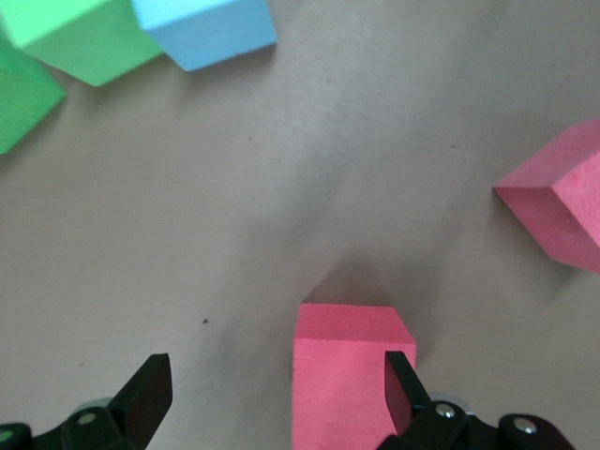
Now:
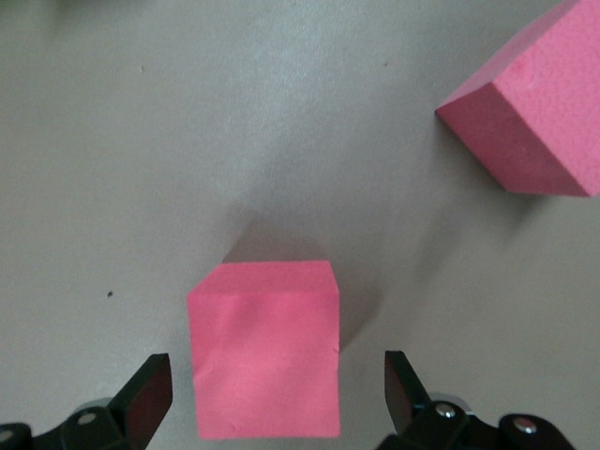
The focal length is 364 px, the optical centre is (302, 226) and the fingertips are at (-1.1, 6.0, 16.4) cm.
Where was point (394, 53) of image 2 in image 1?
[460, 138]
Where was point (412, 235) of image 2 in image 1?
[466, 290]
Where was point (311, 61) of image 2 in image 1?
[390, 140]
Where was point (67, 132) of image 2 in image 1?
[182, 185]
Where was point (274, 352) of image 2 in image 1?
[360, 388]
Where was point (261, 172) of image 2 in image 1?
[342, 231]
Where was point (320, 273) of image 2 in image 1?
[391, 320]
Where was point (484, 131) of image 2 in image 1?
[537, 215]
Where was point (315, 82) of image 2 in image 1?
[392, 158]
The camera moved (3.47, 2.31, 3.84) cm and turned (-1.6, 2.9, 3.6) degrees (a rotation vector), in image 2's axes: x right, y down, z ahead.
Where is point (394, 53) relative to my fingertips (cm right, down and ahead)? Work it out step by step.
In image 1: (460, 138)
Lens distortion: small
With the camera's turn undone = (460, 138) rotated by (1.6, -2.9, -3.6) degrees = (434, 120)
Disparity in y = 120 - 53 = 67 px
Pixels from centre = 120 - 226 = -106 px
Depth = (focal length · move down - pixels from centre · move ahead) / disparity = (364 · 2.31 - (-106) · 3.84) / 67 = (840.84 - (-407.04)) / 67 = 1247.88 / 67 = 18.6 cm
Right of the camera = (x - centre x) · depth / focal length = (394 - 302) · 18.6 / 364 = 4.7 cm
Down from the camera = (y - centre y) · depth / focal length = (53 - 226) · 18.6 / 364 = -8.8 cm
From the fingertips = (right, down, depth) - fingertips = (4.7, -8.8, 18.6) - (-1.1, 6.0, 16.4) = (5.8, -14.8, 2.2) cm
Between the fingers? no
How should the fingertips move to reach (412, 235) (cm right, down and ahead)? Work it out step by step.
In image 1: (466, 290)
Lens distortion: small
With the camera's turn undone = (466, 290) rotated by (1.6, -2.9, -3.6) degrees = (447, 269)
Disparity in x = 447 - 412 = 35 px
Pixels from centre = 447 - 302 = 145 px
Depth = (focal length · move right - pixels from centre · move ahead) / disparity = (364 · 3.47 - 145 · 3.84) / 35 = (1263.08 - 556.8) / 35 = 706.28 / 35 = 20.2 cm
Right of the camera = (x - centre x) · depth / focal length = (412 - 302) · 20.2 / 364 = 6.1 cm
Down from the camera = (y - centre y) · depth / focal length = (235 - 226) · 20.2 / 364 = 0.5 cm
From the fingertips = (right, down, depth) - fingertips = (6.1, 0.5, 20.2) - (-1.1, 6.0, 16.4) = (7.2, -5.5, 3.8) cm
Between the fingers? no
